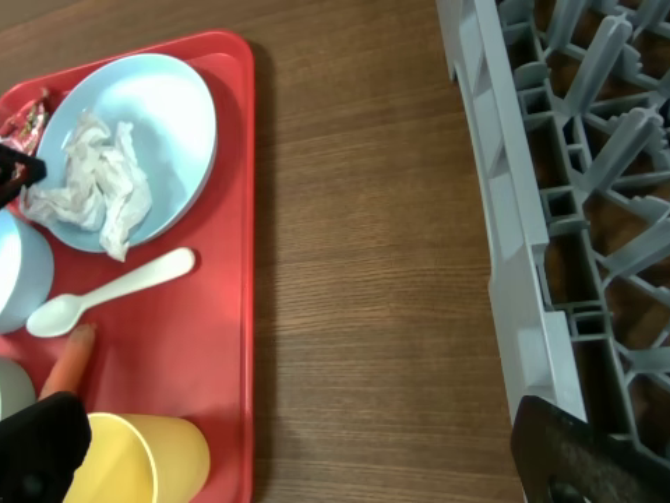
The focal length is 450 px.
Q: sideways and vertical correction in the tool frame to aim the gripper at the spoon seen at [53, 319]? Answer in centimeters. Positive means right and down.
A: -20.2, 13.6
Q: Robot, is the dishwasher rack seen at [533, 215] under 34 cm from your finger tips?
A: yes
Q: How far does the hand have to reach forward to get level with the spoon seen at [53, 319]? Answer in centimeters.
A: 24.3
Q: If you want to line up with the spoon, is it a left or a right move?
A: left
